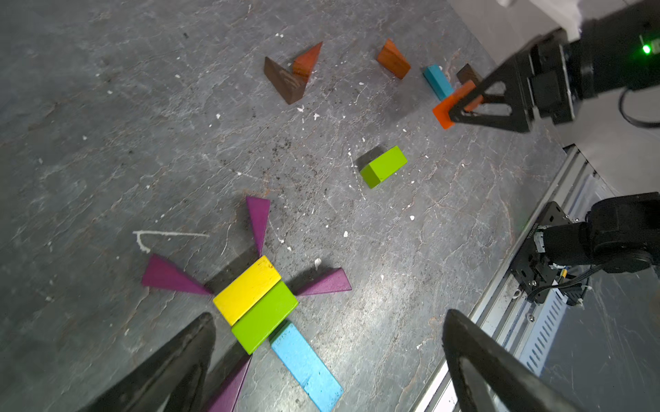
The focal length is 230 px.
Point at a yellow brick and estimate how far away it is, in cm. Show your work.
Position in the image: (234, 301)
Opposite edges: (236, 278), (257, 301)
Span in pixels = √((257 − 236)² + (301 − 278)²) = 31 px
Physical span ≈ 2.9 cm
Distance from the camera = focal length × physical span ÷ span in pixels = 230 × 2.9 ÷ 31 = 21.5 cm
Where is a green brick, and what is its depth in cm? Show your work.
Position in the image: (260, 321)
Opposite edges: (253, 306), (275, 328)
Span in pixels = √((275 − 253)² + (328 − 306)²) = 31 px
Physical span ≈ 2.9 cm
Distance from the camera = focal length × physical span ÷ span in pixels = 230 × 2.9 ÷ 31 = 21.5 cm
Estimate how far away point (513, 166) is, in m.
0.459
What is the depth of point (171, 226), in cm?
24.4
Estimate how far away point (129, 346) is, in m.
0.208
